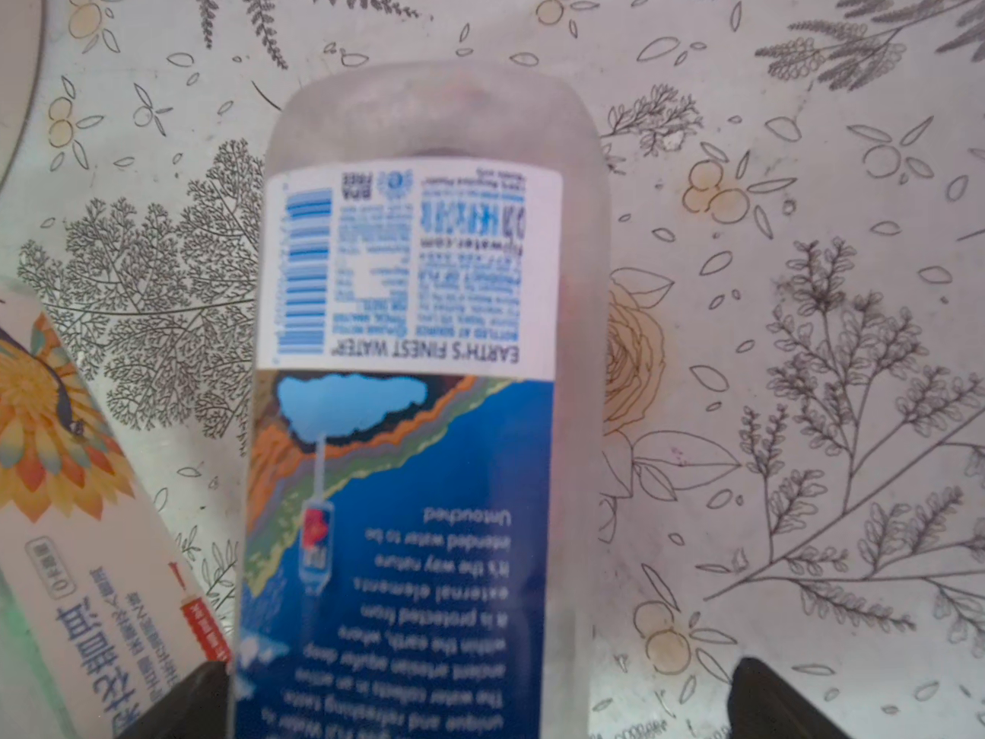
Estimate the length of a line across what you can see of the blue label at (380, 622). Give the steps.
True size ≈ 4.6 cm
Edges: (242, 617), (542, 629)
Size in pixels = √((542 − 242)² + (629 − 617)²) = 300 px
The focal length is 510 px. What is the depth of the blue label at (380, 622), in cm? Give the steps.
Depth = focal length × true size ÷ size in pixels = 510 × 4.6 ÷ 300 = 7.8 cm
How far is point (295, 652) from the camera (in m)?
0.075
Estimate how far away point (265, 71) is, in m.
0.159
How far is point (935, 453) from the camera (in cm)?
12.1
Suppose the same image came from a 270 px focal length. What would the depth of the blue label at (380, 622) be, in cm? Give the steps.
Depth = focal length × true size ÷ size in pixels = 270 × 4.6 ÷ 300 = 4.1 cm
